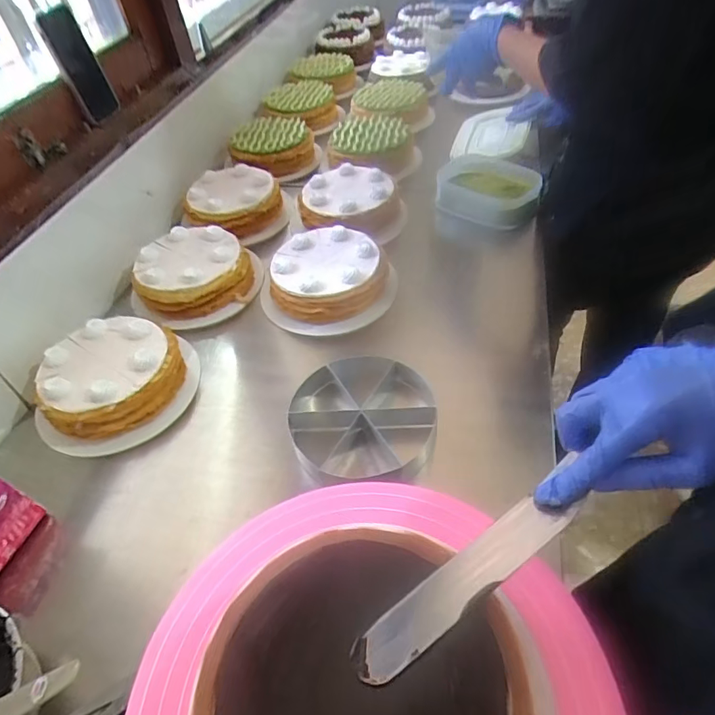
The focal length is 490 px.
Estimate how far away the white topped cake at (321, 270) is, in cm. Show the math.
Edges: (268, 276), (388, 276)
Real span ≈ 18.4 cm
Apparent span = 388 − 268 = 120 px
Depth = focal length × real span ÷ apparent span = 490 × 18.4 ÷ 120 = 75.1 cm
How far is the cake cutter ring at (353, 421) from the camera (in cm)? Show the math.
Edges: (287, 421), (436, 421)
Real span ≈ 17.6 cm
Apparent span = 436 − 287 = 149 px
Depth = focal length × real span ÷ apparent span = 490 × 17.6 ÷ 149 = 57.9 cm
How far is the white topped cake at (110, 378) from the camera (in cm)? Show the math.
Edges: (35, 378), (185, 378)
Real span ≈ 19.6 cm
Apparent span = 185 − 35 = 150 px
Depth = focal length × real span ÷ apparent span = 490 × 19.6 ÷ 150 = 64.0 cm
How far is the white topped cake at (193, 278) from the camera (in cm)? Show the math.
Edges: (132, 272), (253, 272)
Real span ≈ 19.2 cm
Apparent span = 253 − 132 = 121 px
Depth = focal length × real span ÷ apparent span = 490 × 19.2 ÷ 121 = 77.8 cm
